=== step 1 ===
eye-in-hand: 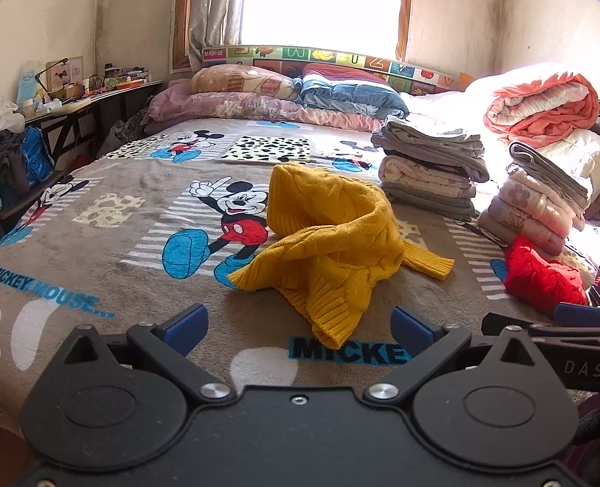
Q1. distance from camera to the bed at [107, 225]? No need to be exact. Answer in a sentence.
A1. The camera sees the bed at [107, 225] at a depth of 18 inches.

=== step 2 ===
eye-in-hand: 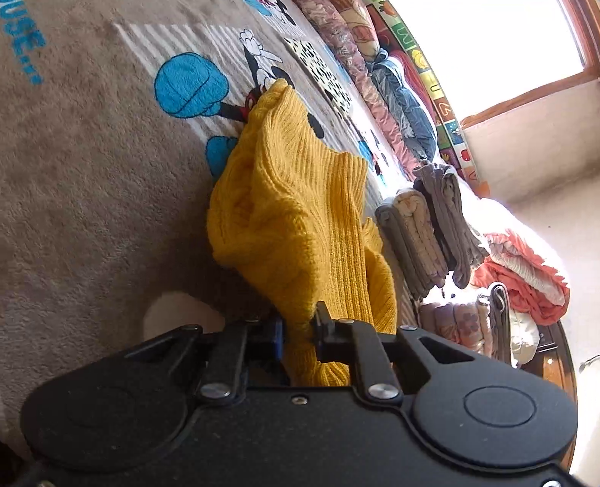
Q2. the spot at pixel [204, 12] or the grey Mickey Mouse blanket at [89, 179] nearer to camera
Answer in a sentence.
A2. Measured from the camera, the closer of the spot at pixel [204, 12] and the grey Mickey Mouse blanket at [89, 179] is the grey Mickey Mouse blanket at [89, 179].

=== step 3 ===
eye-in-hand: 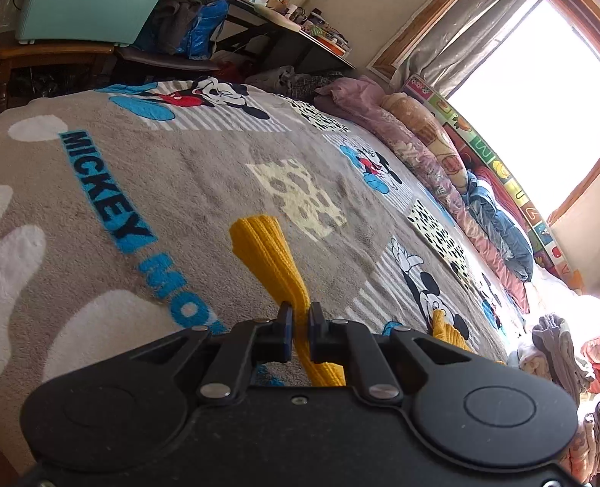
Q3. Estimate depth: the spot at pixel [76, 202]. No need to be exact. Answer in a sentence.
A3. The depth at the spot at pixel [76, 202] is 7 inches.

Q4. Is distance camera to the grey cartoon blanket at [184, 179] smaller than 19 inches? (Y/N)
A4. Y

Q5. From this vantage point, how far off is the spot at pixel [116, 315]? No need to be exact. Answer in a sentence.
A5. The spot at pixel [116, 315] appears at a camera distance of 6 inches.

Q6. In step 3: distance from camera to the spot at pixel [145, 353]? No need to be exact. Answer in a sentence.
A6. The distance between the lens and the spot at pixel [145, 353] is 3 inches.

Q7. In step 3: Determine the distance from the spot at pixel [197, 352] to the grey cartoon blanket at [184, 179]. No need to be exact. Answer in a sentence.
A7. The distance from the spot at pixel [197, 352] to the grey cartoon blanket at [184, 179] is 9 inches.

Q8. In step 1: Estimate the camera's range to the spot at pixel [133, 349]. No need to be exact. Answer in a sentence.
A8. The spot at pixel [133, 349] sits 3 inches from the camera.

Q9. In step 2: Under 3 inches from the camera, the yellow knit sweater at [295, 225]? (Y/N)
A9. N

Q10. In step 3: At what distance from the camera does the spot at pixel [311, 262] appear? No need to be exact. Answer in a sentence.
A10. The picture puts the spot at pixel [311, 262] at a depth of 13 inches.

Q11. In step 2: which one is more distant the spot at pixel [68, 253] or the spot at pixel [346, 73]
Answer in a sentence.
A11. Of the spot at pixel [68, 253] and the spot at pixel [346, 73], the camera is farther from the spot at pixel [346, 73].

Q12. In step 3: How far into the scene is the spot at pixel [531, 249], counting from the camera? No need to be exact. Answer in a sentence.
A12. The camera is separated from the spot at pixel [531, 249] by 43 inches.

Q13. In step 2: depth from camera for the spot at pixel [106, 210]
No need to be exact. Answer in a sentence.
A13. The picture puts the spot at pixel [106, 210] at a depth of 6 inches.

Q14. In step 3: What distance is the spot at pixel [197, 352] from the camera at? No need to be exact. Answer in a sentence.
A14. The depth of the spot at pixel [197, 352] is 3 inches.

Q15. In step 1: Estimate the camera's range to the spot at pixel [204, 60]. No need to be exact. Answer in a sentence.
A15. The spot at pixel [204, 60] has a depth from the camera of 58 inches.

